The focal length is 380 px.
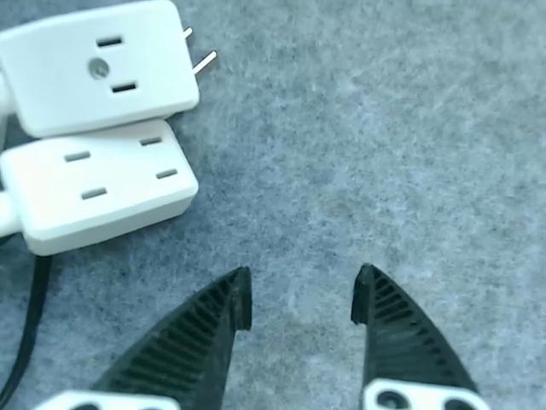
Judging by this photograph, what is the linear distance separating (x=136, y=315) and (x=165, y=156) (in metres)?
0.07

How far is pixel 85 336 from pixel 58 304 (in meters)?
0.02

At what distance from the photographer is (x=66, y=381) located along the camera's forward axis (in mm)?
146

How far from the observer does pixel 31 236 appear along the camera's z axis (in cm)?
10.8

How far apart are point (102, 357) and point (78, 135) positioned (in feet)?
0.28

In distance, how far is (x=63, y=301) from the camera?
148mm

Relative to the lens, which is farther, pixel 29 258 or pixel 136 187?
pixel 29 258

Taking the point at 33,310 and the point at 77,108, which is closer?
the point at 77,108

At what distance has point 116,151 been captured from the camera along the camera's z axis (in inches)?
4.65

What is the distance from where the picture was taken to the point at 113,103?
0.378 feet

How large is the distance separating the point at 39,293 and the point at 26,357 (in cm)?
2.5

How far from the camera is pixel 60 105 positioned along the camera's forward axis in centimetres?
11.1

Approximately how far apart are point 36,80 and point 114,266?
0.237ft

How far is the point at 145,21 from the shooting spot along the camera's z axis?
113mm

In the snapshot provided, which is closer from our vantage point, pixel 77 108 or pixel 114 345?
pixel 77 108

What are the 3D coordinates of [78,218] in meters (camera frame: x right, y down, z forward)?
(-0.058, 0.004, 0.110)

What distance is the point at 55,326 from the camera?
0.484ft

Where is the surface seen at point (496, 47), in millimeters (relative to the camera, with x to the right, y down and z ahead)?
(94, -69, 170)

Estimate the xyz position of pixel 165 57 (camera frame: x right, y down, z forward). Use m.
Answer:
(-0.036, -0.045, 0.118)

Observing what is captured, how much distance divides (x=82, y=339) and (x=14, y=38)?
10.6cm

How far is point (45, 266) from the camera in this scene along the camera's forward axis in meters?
0.15
